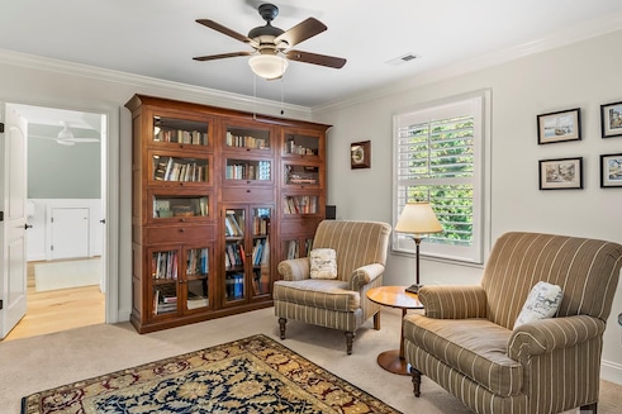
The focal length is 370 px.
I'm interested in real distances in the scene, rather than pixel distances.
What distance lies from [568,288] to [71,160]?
8373 mm

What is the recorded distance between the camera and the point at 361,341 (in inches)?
127

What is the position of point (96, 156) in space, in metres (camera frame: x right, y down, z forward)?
(-4.53, -1.07, 7.72)

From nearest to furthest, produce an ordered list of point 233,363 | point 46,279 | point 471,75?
point 233,363, point 471,75, point 46,279

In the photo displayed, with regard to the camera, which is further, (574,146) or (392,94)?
(392,94)

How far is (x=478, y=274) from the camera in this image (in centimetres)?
337

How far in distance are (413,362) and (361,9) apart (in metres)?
2.29

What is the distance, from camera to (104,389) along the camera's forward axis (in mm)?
2336

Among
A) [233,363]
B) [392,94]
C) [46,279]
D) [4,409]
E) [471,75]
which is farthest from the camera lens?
[46,279]

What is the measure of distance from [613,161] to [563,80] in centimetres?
71

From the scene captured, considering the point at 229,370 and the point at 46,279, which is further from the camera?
the point at 46,279

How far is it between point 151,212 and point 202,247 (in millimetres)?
621

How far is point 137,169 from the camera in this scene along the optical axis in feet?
11.7

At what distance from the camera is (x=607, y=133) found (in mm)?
2631

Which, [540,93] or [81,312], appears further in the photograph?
[81,312]

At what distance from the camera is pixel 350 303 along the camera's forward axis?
2918mm

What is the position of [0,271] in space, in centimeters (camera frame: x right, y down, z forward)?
(-272, 57, 315)

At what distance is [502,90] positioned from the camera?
320 centimetres

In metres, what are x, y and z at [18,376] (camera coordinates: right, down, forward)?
(-2.04, 1.18, 2.50)

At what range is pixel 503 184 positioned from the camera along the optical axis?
320 centimetres

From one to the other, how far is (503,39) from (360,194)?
6.95 ft

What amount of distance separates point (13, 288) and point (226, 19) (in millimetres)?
3173

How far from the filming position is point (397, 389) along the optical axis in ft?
7.93
